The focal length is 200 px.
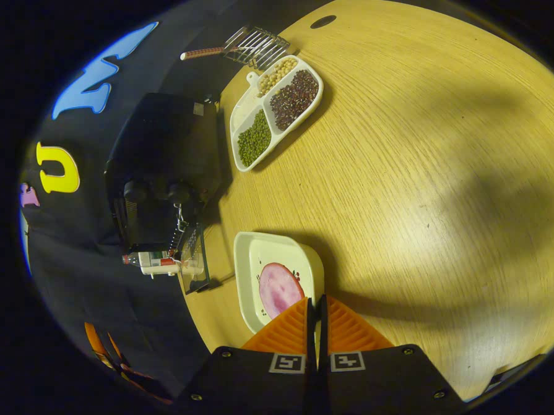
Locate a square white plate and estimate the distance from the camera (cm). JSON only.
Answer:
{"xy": [263, 263], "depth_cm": 20.9}

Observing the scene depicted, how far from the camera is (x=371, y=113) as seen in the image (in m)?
0.125

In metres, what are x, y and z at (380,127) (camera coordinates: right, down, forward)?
(0.072, -0.068, 0.119)

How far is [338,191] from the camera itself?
148 millimetres

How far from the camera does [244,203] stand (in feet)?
0.871

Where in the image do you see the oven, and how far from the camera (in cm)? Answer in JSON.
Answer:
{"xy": [163, 169], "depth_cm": 23.1}

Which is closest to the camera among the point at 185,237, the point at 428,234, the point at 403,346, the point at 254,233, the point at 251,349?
the point at 403,346

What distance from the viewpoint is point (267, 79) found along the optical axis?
0.217 metres

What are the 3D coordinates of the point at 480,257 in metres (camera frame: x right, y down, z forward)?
(0.111, 0.031, 0.062)

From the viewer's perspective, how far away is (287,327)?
0.094m

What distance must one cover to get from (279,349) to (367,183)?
0.422ft

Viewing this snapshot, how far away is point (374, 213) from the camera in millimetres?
123

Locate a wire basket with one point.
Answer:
(252,46)

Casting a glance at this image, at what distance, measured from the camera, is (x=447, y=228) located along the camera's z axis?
8.2 centimetres

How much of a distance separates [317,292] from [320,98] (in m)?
0.183

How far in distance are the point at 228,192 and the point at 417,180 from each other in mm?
267

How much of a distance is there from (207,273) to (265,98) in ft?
0.923

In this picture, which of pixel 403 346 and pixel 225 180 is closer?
pixel 403 346

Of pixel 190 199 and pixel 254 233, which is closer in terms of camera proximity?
pixel 254 233

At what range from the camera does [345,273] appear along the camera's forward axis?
0.137 metres
